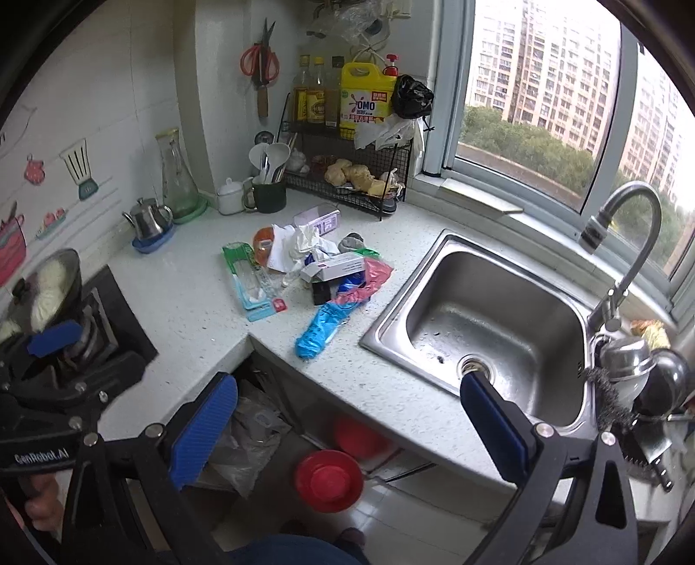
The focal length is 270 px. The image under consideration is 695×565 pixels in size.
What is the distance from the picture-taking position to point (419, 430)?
0.301m

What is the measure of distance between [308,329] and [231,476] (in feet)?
2.368

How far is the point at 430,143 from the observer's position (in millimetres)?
622

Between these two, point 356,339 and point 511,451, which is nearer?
point 511,451

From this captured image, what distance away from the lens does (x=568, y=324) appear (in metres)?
0.477

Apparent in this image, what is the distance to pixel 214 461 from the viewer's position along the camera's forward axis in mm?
672

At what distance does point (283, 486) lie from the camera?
31.29 inches

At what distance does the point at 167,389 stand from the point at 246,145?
653mm

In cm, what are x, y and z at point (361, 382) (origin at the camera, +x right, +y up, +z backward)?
(1.6, -11.6, -34.7)

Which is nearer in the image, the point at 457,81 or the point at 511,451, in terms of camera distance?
the point at 511,451

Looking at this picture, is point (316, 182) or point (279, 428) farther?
point (279, 428)

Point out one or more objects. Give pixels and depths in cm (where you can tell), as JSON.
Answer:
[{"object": "green blister pack", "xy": [249, 278], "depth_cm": 46.7}, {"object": "blue wrapper", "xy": [321, 327], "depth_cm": 37.5}, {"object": "white carton", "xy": [334, 266], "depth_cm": 41.5}, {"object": "tap", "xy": [655, 235]}, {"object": "steel sink", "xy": [487, 313], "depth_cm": 64.2}]

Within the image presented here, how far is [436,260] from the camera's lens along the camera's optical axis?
0.543m

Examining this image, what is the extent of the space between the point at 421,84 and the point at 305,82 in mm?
316

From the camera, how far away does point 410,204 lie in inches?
27.79

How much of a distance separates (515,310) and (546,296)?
95mm

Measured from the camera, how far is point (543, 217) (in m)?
0.575

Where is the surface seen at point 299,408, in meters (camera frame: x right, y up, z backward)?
(-0.120, -0.271, -0.597)
